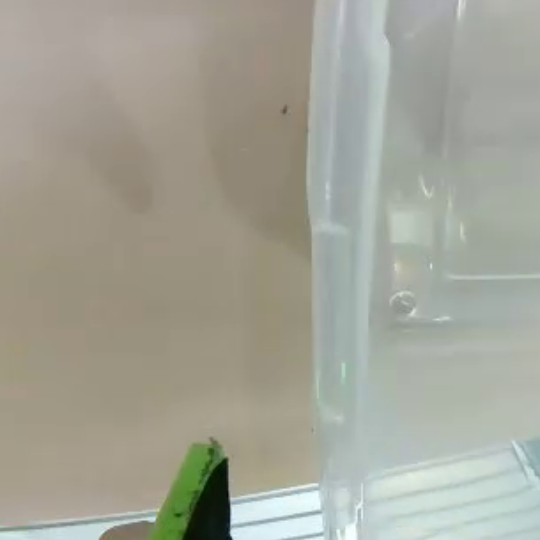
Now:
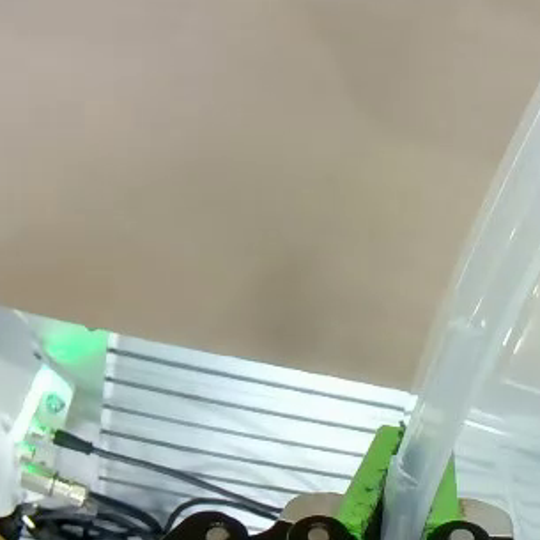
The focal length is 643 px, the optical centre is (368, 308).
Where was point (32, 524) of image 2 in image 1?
out of view
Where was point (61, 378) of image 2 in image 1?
out of view
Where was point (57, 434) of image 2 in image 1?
out of view
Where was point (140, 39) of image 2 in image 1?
out of view
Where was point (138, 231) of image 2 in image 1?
out of view
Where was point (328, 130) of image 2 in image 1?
out of view
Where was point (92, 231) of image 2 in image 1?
out of view
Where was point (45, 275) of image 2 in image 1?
out of view
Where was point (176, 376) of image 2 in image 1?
out of view
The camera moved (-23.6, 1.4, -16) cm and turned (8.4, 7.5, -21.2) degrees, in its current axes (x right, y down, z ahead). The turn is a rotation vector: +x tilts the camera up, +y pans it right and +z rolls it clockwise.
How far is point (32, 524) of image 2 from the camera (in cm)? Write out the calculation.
Same point in image 1: out of view, so can't triangulate
Depth by eye ≈ 57.4 cm
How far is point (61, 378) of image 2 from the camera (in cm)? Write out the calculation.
Same point in image 1: out of view, so can't triangulate
Depth by eye ≈ 50.0 cm
